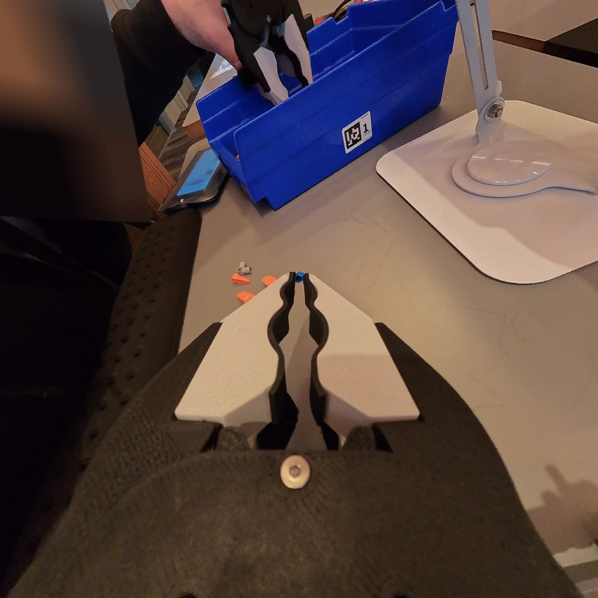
Question: distance from camera to pixel x=11, y=472?
Answer: 18.8 cm

Question: Give me the direct distance from pixel x=420, y=431 to pixel x=494, y=337.
Answer: 14.2 cm

Question: Depth ordering question: pixel x=172, y=159 in front of pixel x=423, y=294 relative to the camera?
Answer: No

Question: what depth is pixel x=494, y=337 at
Answer: 16.3 cm

